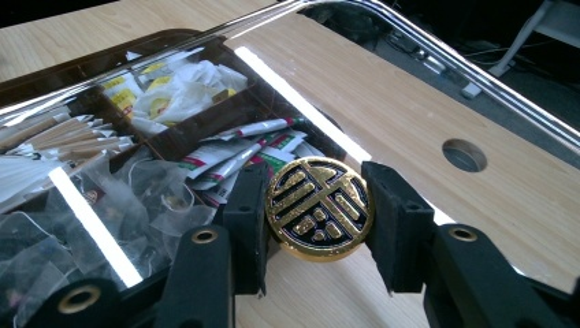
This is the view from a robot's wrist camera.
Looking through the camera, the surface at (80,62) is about twenty-eight centimetres away.
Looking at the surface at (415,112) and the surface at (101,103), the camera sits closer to the surface at (101,103).
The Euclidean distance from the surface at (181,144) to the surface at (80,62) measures thirteen centimetres.
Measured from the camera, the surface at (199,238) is seven centimetres away.
